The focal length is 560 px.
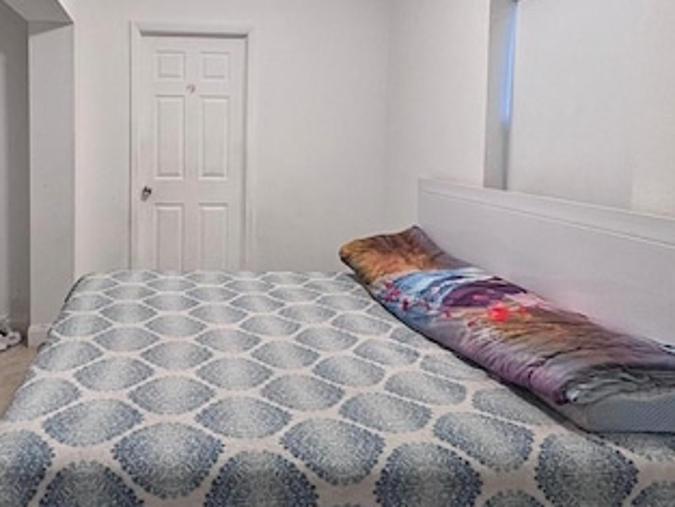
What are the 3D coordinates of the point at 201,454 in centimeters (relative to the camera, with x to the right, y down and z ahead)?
(-32, 45, 130)

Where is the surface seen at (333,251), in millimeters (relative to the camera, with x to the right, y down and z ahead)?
(-83, -37, 4121)

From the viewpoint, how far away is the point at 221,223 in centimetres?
384

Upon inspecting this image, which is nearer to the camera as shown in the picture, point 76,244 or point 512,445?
point 512,445

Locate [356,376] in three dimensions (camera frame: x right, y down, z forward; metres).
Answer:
(0.03, 0.35, 1.81)

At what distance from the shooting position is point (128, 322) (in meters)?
2.02

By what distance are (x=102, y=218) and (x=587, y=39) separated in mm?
2858

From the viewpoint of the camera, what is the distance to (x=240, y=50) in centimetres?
363

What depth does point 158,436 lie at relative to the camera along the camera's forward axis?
132 cm

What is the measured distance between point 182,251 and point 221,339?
1969mm

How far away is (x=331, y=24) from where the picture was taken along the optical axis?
377 centimetres

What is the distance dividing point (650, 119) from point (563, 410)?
3.38 ft

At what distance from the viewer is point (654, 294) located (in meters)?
1.93

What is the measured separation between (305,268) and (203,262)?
0.72m

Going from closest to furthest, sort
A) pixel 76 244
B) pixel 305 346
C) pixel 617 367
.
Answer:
pixel 617 367, pixel 305 346, pixel 76 244

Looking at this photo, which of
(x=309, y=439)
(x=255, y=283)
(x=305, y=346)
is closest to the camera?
(x=309, y=439)

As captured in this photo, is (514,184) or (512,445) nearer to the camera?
(512,445)

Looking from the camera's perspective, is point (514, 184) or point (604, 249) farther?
point (514, 184)

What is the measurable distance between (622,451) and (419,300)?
85 centimetres

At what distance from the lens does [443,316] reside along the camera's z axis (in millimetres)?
2182

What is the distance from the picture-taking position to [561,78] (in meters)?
2.60

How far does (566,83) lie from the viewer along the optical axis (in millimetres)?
2578

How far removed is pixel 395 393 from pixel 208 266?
2421 millimetres
